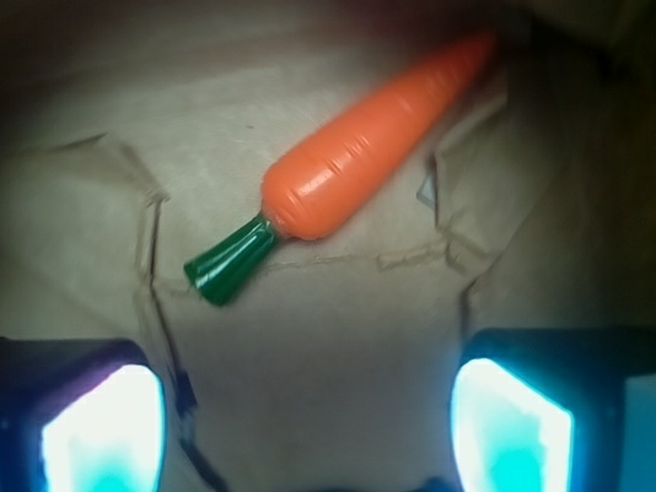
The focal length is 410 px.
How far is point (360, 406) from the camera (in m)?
0.141
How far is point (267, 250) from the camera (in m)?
0.134
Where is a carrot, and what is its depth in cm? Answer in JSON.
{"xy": [329, 174], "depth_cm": 12.3}
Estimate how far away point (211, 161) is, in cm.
13.8
